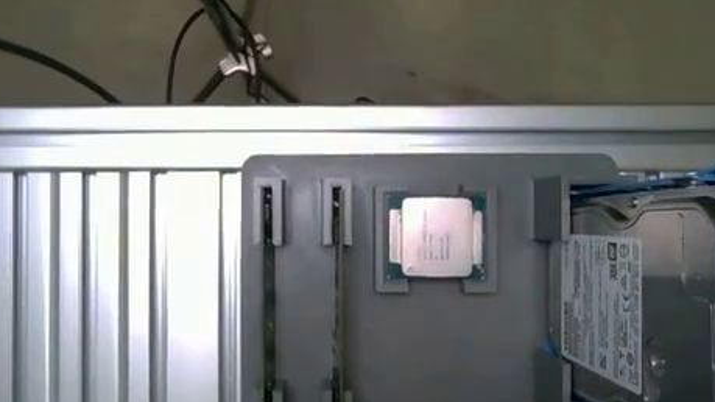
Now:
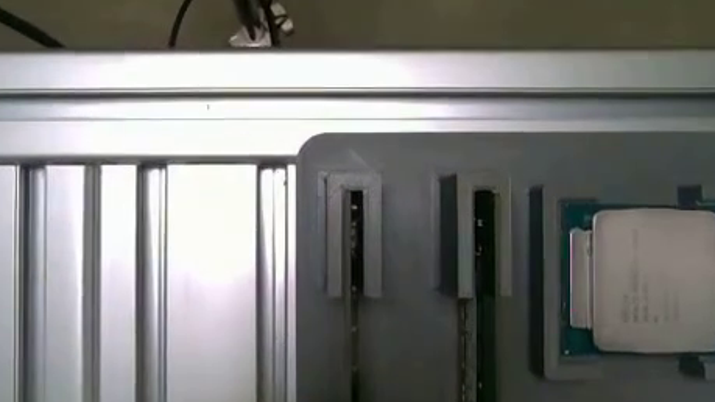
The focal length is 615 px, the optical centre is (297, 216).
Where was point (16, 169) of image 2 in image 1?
[79, 174]
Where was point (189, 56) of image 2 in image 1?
[178, 108]
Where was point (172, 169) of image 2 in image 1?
[170, 174]
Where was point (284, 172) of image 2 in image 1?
[235, 176]
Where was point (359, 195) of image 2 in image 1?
[270, 189]
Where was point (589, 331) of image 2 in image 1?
[400, 264]
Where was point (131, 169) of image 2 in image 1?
[147, 174]
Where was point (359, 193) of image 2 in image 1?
[269, 188]
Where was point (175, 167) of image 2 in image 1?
[171, 173]
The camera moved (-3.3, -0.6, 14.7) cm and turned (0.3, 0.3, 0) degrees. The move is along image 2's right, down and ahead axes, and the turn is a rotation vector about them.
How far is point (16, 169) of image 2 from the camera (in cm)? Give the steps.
In image 1: (79, 174)
Lens distortion: small
With the camera's turn undone = (79, 174) rotated by (-0.3, -0.3, 0) degrees = (75, 177)
Parallax in x = 75 - 16 = 59 px
Pixels from centre = 75 - 297 = -222 px
Depth = (focal length · move right - pixels from centre · move ahead) / parallax = (615 · (-3.3) - (-222) · 14.7) / 59 = (-2029.5 - (-3263.4)) / 59 = 1233.9 / 59 = 20.9 cm
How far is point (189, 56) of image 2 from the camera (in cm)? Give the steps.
In image 1: (178, 108)
Lens distortion: small
With the camera's turn undone = (178, 108) rotated by (-0.3, -0.3, 0) degrees = (175, 111)
Parallax in y = 111 - 56 = 55 px
Pixels from centre = 111 - 216 = -105 px
Depth = (focal length · move down - pixels from centre · move ahead) / parallax = (615 · (-0.6) - (-105) · 14.7) / 55 = (-369 - (-1543.5)) / 55 = 1174.5 / 55 = 21.4 cm
